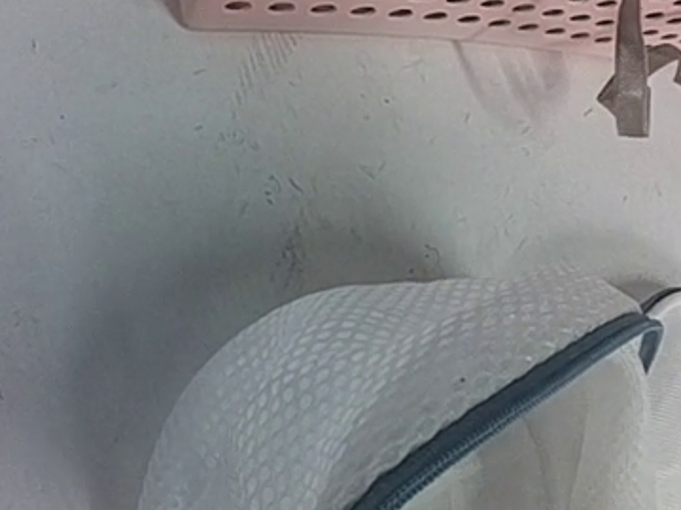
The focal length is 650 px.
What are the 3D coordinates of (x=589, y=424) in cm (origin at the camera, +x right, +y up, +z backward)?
(7.2, -4.9, -17.4)

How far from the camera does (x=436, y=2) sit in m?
0.210

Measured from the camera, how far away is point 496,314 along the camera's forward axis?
126mm

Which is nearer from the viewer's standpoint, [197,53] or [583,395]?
[583,395]

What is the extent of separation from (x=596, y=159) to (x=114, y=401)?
0.225 m

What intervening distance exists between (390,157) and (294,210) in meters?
0.043

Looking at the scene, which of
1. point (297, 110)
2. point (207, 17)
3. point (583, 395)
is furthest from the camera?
point (297, 110)

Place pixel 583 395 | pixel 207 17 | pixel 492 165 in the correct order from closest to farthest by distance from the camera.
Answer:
pixel 583 395
pixel 207 17
pixel 492 165

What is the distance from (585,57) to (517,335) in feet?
0.693

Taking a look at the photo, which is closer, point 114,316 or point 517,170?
point 114,316

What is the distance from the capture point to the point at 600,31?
247 millimetres

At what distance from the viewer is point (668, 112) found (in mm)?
305

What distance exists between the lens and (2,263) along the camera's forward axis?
0.589 ft

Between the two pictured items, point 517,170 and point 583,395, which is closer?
point 583,395

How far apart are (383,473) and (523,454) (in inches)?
4.93

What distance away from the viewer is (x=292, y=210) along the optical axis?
218 mm

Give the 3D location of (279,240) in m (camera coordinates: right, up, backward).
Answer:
(-0.020, 0.005, -0.215)

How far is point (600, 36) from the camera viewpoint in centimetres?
25.6

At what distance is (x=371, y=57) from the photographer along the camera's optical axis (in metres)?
0.238

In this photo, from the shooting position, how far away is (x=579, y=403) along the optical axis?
0.574ft

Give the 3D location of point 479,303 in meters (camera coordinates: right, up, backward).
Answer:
(0.029, -0.010, -0.135)

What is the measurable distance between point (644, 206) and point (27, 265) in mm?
264

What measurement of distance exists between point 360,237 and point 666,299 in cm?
15.5
